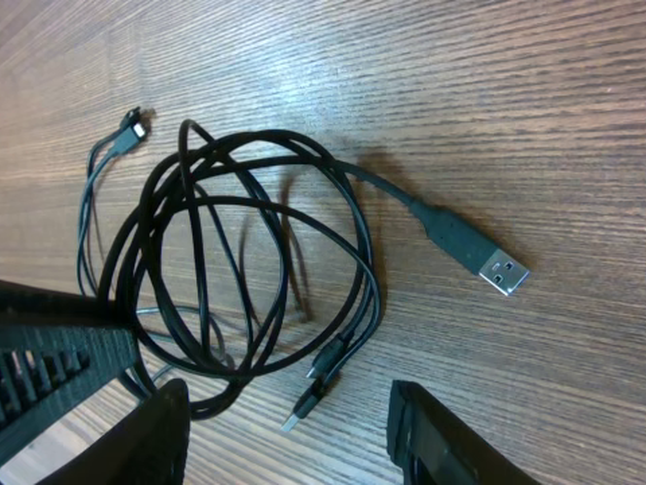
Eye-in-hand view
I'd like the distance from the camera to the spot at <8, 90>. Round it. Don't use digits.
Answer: Forty centimetres
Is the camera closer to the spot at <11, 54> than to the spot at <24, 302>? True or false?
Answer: False
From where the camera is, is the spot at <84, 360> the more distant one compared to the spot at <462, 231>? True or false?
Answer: False
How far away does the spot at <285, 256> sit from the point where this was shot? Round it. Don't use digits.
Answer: Twenty-two centimetres
